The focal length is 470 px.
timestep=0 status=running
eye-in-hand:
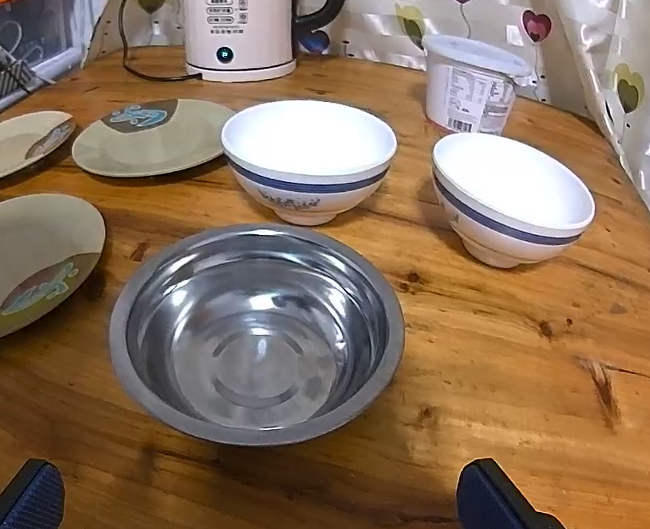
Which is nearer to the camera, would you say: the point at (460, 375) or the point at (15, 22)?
the point at (460, 375)
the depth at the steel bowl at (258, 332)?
9.5 inches
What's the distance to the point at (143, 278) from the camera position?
8.4 inches
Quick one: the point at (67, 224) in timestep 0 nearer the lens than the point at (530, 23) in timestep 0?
yes
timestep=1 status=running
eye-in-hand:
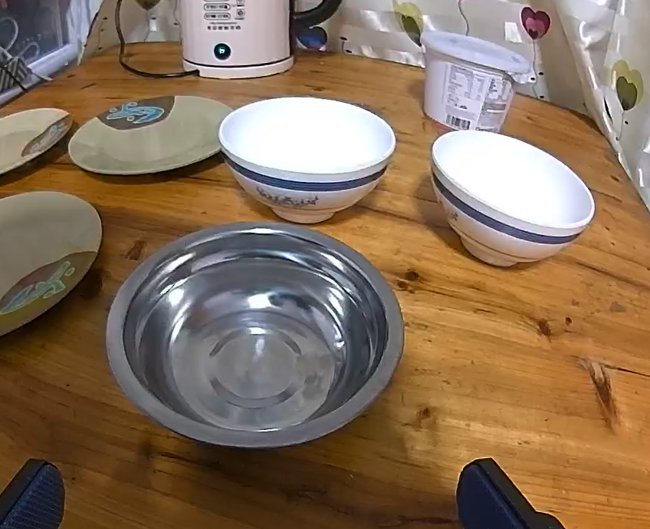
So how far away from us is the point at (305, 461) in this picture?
7.5 inches
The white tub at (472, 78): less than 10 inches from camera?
no
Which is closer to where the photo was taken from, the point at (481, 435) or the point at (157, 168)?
the point at (481, 435)
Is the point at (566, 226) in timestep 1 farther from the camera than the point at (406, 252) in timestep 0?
no
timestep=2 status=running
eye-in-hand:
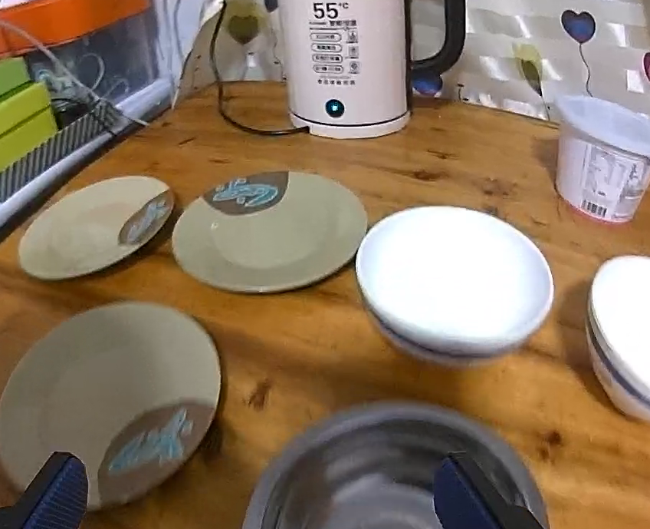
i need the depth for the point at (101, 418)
9.7 inches
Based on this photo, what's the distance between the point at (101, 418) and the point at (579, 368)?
11.9 inches
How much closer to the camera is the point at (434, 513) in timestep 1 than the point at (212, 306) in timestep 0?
2.5 inches
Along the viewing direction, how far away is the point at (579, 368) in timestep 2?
10.6 inches
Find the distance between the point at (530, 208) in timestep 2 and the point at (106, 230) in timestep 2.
15.2 inches
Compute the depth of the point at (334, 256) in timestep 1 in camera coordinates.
9.4 inches
